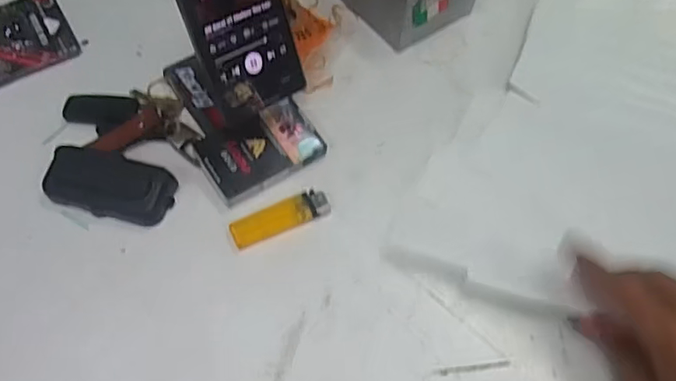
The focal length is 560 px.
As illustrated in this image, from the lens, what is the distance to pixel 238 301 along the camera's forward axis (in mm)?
412

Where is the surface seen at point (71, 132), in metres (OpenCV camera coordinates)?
(-0.240, -0.053, 0.484)

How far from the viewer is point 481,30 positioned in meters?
0.58

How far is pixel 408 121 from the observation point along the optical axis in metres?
0.50

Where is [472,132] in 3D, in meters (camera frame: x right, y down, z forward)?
(0.113, -0.049, 0.495)

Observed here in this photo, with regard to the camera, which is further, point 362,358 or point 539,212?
point 539,212

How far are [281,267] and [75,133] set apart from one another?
0.742ft

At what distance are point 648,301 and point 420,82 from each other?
0.26 metres

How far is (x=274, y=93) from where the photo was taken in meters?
0.44

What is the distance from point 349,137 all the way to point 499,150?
125 millimetres

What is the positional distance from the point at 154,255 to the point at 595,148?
1.215 feet

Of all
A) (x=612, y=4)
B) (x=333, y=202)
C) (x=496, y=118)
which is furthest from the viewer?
(x=612, y=4)

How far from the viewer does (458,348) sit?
40.2cm

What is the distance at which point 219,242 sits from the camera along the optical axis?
0.44m

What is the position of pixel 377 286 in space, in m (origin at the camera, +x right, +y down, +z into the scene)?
(0.029, 0.072, 0.424)

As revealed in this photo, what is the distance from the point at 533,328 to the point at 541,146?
0.16 metres

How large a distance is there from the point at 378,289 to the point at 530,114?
0.21 meters

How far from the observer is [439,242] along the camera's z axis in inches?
17.33

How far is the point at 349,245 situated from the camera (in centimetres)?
43.8

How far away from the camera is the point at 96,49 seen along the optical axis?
55.0 centimetres

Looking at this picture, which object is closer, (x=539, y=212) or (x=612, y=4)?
(x=539, y=212)

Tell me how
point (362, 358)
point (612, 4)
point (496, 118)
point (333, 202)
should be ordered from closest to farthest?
point (362, 358) → point (333, 202) → point (496, 118) → point (612, 4)

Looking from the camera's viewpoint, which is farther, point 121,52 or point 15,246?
point 121,52
